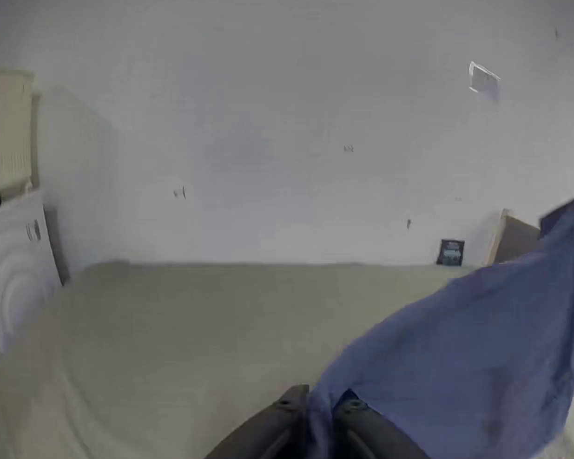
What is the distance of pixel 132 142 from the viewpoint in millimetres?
907

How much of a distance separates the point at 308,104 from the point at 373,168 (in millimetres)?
372

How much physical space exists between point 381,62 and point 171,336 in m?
1.198

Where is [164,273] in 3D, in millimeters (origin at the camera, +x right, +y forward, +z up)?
(-462, 923, -147)

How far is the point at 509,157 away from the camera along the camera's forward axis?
108.7 cm

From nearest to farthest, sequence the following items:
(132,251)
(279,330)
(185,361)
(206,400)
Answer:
(206,400) < (185,361) < (279,330) < (132,251)

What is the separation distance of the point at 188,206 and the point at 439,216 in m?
1.128

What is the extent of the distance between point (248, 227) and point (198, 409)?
746mm

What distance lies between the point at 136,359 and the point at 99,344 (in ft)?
0.444

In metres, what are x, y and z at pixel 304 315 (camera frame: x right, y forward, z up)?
(0.046, 0.711, -0.240)

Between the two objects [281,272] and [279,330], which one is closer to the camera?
[279,330]

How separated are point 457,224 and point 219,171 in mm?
1146

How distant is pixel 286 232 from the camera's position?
1087 millimetres

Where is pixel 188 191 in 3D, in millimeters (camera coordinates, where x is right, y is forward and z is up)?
(-381, 994, 158)

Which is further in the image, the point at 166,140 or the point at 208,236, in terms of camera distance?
the point at 208,236

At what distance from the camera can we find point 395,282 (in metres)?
0.961

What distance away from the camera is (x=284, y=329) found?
2.111 ft

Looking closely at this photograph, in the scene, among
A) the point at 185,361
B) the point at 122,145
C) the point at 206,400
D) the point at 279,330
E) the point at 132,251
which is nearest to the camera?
the point at 206,400

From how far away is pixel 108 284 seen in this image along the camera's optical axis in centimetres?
81.0

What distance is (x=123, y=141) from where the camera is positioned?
2.951 ft

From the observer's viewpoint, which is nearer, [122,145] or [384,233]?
[122,145]

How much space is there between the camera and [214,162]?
38.36 inches

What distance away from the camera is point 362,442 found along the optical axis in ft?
0.195
